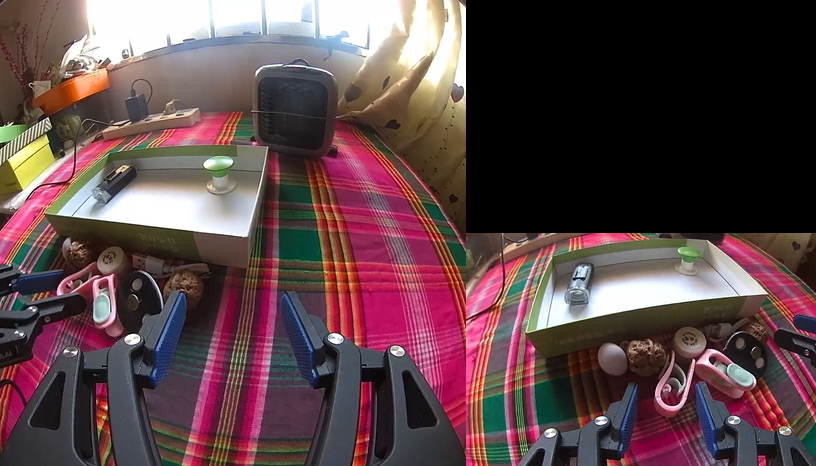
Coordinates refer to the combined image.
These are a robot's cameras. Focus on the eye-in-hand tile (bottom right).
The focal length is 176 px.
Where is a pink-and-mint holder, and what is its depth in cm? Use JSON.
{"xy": [726, 373], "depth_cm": 12.2}
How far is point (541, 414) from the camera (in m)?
0.103
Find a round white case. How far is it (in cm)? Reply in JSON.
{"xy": [689, 340], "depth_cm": 13.9}
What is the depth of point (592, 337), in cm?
13.4
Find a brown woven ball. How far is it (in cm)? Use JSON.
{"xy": [645, 356], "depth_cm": 11.7}
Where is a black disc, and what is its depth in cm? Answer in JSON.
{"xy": [747, 354], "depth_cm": 13.7}
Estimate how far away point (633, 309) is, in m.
0.126
